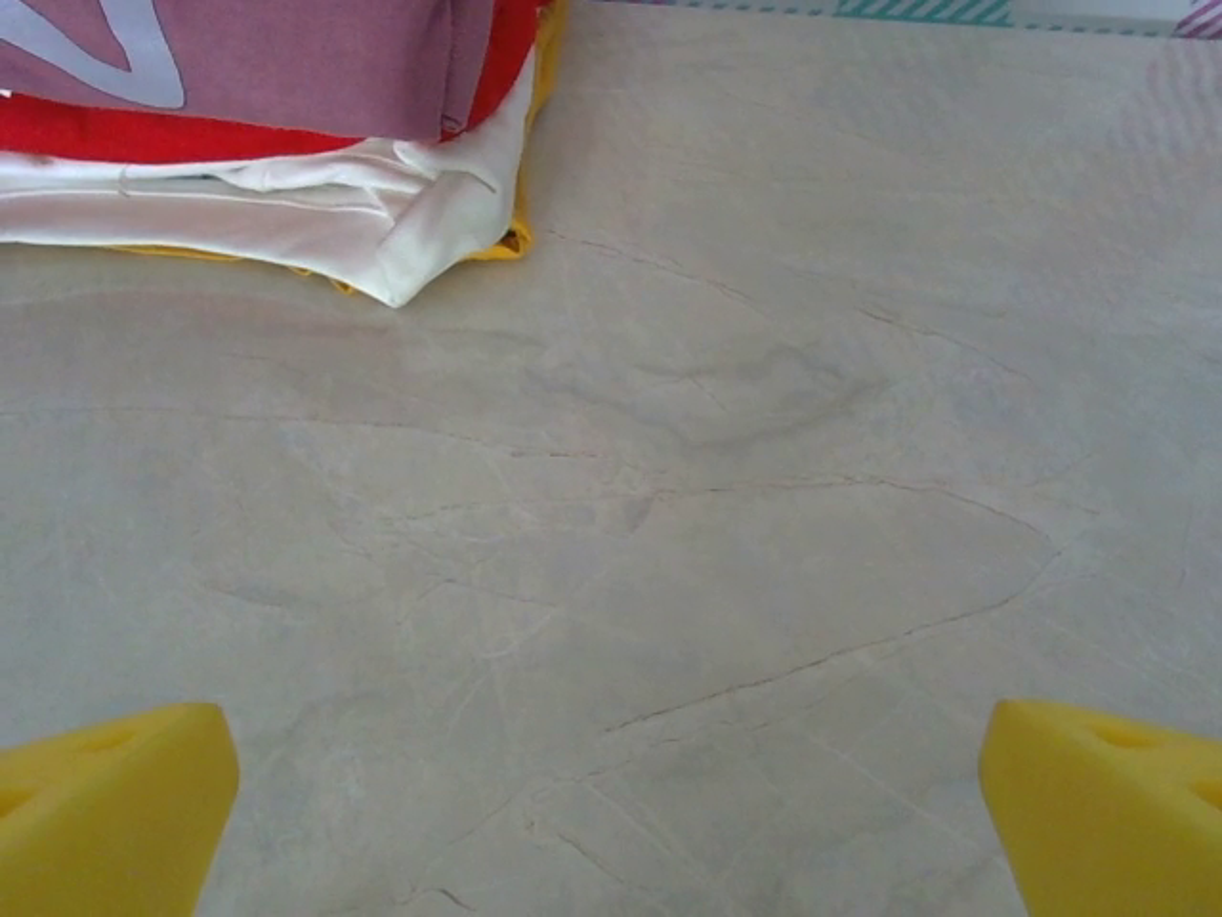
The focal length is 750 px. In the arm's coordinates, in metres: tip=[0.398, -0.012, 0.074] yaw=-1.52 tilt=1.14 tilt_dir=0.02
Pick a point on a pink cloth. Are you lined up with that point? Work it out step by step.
Pink cloth: pixel (350, 67)
Going straight down, the gripper lands at: (584, 850)
Gap right in the picture ≈ -0.060 m
Gap up in the picture ≈ 0.149 m
Picture right, in the arm's axes = (cos(yaw), sin(yaw)) = (cos(-1.52), sin(-1.52)) = (0.051, -0.999)
Picture up, in the arm's axes = (-sin(yaw), cos(yaw)) = (0.999, 0.051)
Move = gap right × picture right + gap up × picture up = -0.060 × (0.051, -0.999) + 0.149 × (0.999, 0.051) = (0.146, 0.068) m
New position = tip + move = (0.398, -0.012) + (0.146, 0.068) = (0.544, 0.056) m
Length of the move = √(0.146² + 0.068²) = 0.161 m
Lined up (within 0.02 m)? 0.161 ≥ 0.02, so no
